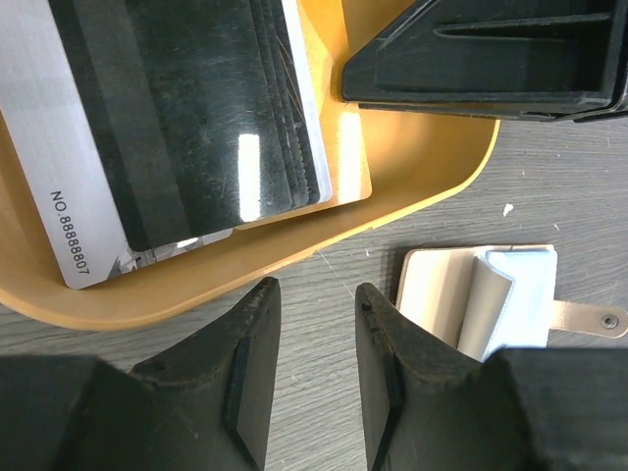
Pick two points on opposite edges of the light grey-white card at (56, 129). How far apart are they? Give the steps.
Actual span ~ 2.0 cm
Endpoints: (14, 146), (86, 118)
Span in pixels = sqrt((86 - 14)**2 + (146 - 118)**2) = 77 px
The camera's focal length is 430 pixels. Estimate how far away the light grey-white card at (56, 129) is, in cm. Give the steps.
Distance = focal length * actual span / span in pixels = 430 * 2.0 / 77 = 11.2 cm
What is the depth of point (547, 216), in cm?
29.4
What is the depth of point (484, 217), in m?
0.252
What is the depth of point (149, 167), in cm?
12.9
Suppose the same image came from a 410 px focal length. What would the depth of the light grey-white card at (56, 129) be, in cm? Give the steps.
Distance = focal length * actual span / span in pixels = 410 * 2.0 / 77 = 10.6 cm
